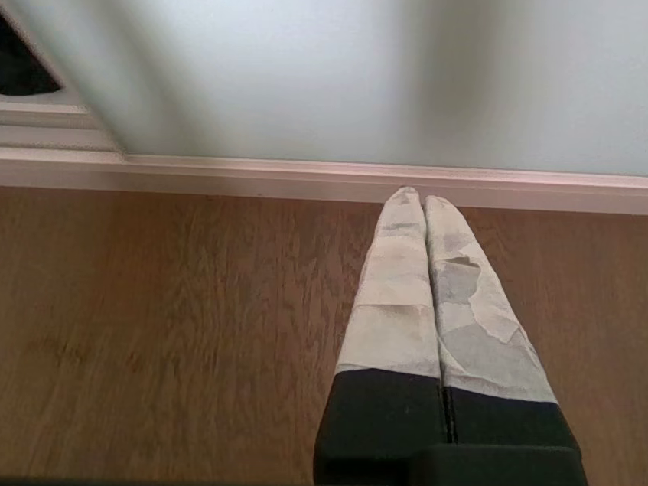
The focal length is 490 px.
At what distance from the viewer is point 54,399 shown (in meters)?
0.696

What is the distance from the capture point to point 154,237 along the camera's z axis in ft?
2.568

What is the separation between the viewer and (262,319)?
2.347ft

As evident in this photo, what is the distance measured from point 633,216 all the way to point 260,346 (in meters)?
0.605

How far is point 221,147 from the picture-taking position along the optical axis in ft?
2.360

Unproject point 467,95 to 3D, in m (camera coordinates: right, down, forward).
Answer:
(0.167, -0.172, 0.558)

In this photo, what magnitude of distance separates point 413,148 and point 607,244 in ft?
1.131

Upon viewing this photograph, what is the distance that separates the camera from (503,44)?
0.488m

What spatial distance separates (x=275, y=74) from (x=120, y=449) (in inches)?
20.06

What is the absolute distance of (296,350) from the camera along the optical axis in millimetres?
694

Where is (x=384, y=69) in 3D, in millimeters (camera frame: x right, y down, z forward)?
(68, -194, 543)

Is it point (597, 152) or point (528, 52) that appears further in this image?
point (597, 152)

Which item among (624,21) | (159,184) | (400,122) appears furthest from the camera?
(159,184)

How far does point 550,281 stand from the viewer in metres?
0.700

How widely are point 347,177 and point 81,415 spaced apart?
18.97 inches

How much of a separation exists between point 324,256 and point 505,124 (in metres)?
0.320

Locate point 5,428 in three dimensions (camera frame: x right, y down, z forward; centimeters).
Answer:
(-41.1, 24.2, 68.5)

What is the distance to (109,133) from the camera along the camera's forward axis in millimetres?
715

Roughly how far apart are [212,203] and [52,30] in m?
0.320

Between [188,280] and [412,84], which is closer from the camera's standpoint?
[412,84]

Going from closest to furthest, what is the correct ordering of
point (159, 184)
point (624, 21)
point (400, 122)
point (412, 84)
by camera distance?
point (624, 21), point (412, 84), point (400, 122), point (159, 184)

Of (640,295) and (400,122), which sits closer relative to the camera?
(400,122)

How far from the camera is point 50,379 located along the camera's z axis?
2.316ft
